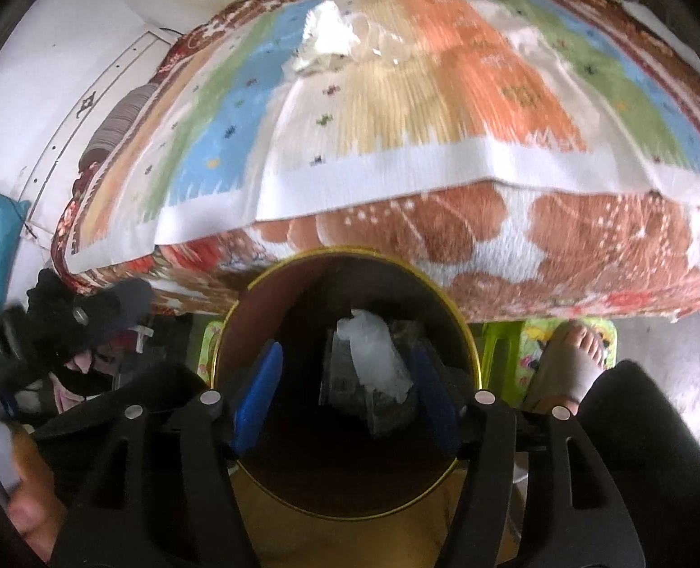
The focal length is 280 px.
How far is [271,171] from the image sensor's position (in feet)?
0.738

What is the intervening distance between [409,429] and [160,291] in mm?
478

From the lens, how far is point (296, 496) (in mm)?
197

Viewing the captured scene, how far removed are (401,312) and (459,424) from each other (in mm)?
280

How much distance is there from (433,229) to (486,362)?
48.5cm

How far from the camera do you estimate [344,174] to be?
0.198 m

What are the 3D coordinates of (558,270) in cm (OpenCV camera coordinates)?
(17.5, -1.0, 18.4)

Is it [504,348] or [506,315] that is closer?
[506,315]

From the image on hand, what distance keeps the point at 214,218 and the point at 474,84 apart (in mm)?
284

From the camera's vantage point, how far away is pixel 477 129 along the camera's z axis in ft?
0.553

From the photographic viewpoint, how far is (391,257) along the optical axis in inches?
8.69

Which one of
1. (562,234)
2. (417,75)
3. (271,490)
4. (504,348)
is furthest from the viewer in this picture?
(504,348)

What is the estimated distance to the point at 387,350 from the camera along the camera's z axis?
354 mm

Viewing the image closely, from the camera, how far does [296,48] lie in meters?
0.330

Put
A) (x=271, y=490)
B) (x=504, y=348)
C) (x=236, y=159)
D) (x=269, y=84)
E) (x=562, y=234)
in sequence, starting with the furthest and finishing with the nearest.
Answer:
(x=504, y=348) > (x=269, y=84) > (x=236, y=159) > (x=271, y=490) > (x=562, y=234)

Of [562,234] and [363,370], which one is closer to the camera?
[562,234]

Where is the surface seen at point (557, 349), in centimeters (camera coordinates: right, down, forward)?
(32.4, 10.5, 33.5)

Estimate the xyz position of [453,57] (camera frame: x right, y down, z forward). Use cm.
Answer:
(11.8, -25.3, 21.7)

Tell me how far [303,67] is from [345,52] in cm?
5.4

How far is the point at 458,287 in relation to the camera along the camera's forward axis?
0.806ft

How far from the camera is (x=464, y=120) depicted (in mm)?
176

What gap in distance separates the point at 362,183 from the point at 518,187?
0.370 feet

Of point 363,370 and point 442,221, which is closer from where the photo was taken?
point 442,221
